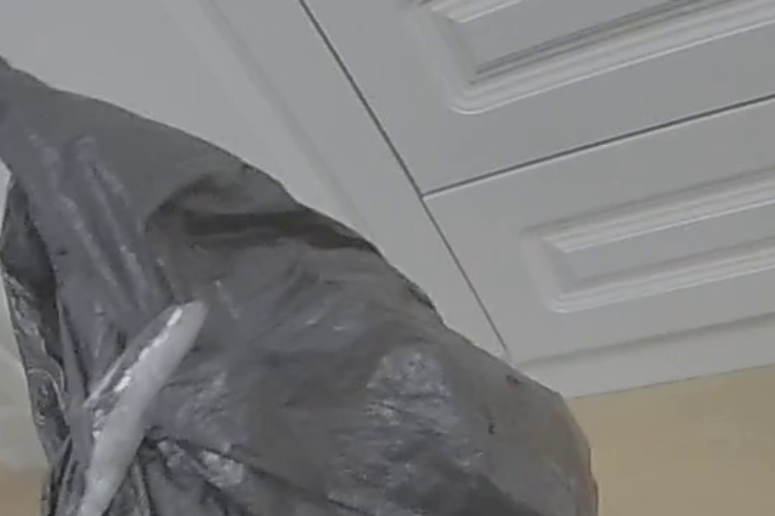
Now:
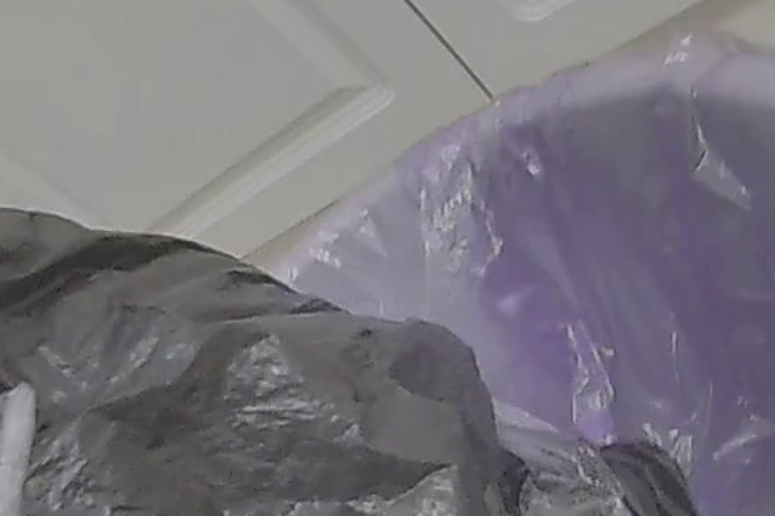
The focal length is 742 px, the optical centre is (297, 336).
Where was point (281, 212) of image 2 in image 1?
hidden
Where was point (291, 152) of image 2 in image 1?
hidden
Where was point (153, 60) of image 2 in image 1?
hidden
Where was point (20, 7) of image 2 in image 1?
hidden
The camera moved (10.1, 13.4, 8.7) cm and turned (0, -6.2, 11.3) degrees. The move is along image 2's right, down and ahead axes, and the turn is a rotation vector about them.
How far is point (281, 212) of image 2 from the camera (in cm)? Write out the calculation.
In image 1: hidden, so can't triangulate
Depth ≈ 60.0 cm
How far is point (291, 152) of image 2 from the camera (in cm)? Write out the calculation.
In image 1: hidden, so can't triangulate
Depth ≈ 54.8 cm
